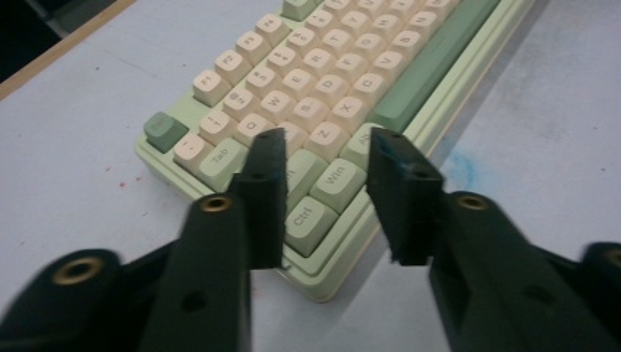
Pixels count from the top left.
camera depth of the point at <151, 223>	7.4 in
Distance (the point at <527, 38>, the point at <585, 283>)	7.3 in
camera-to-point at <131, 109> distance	10.1 in
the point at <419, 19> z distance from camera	7.2 in
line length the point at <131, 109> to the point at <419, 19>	8.8 in
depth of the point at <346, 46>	7.3 in
